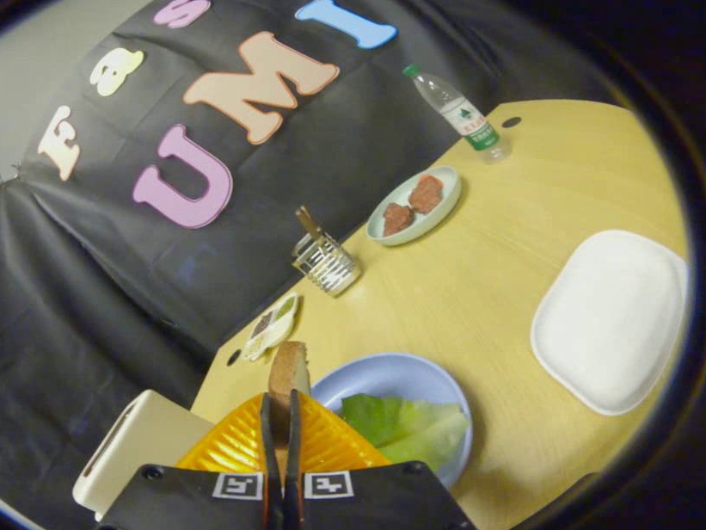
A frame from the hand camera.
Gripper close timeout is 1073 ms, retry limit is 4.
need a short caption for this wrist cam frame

Gripper over a food prep table

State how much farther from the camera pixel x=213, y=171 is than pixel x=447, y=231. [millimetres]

311 millimetres.

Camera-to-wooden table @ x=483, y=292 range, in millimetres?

266 millimetres.

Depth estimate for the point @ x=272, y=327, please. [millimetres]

563 millimetres.

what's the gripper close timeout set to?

The gripper close timeout is 1073 ms.

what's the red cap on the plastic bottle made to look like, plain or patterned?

The cap is green, not red.

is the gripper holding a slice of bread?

Yes, there's a slice of bread between the jaws.

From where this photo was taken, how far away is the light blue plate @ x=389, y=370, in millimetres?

246 millimetres.

